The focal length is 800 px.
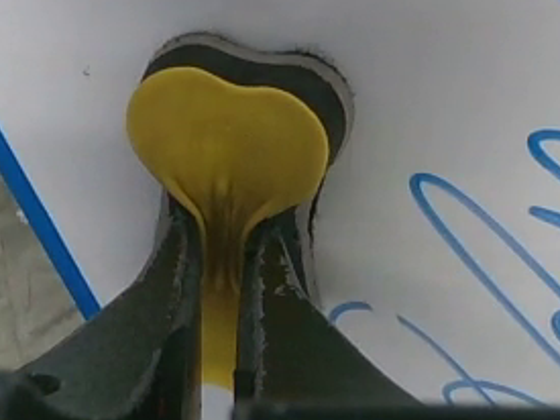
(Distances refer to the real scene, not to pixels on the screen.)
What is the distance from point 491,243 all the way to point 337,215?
0.100 feet

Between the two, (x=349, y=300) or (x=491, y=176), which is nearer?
(x=491, y=176)

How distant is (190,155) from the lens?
0.131 m

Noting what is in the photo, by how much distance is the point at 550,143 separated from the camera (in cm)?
14.2

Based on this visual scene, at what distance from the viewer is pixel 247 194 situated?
13.2 cm

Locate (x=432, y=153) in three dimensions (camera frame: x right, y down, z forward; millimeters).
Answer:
(28, -11, 148)

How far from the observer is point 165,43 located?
0.476 feet

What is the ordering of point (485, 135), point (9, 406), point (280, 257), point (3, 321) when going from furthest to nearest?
1. point (3, 321)
2. point (485, 135)
3. point (280, 257)
4. point (9, 406)

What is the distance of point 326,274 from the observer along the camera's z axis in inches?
6.71

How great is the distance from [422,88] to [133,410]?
0.308 ft

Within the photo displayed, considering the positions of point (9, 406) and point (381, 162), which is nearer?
point (9, 406)

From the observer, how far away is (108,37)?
0.489 feet

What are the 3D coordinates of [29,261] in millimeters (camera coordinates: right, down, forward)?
(-66, 14, 211)

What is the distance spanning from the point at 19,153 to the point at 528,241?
0.351 ft

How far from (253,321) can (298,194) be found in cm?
3.7

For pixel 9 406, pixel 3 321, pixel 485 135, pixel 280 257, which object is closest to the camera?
pixel 9 406

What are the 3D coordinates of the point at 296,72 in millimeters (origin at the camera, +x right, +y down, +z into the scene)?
(3, -23, 132)

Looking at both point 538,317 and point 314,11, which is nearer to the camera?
point 314,11

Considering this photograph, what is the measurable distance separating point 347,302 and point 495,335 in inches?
1.22

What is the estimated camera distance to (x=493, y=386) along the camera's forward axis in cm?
17.5

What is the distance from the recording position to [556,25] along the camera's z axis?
0.130m

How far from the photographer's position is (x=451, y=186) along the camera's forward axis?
0.151 meters

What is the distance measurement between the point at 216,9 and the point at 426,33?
0.121 feet
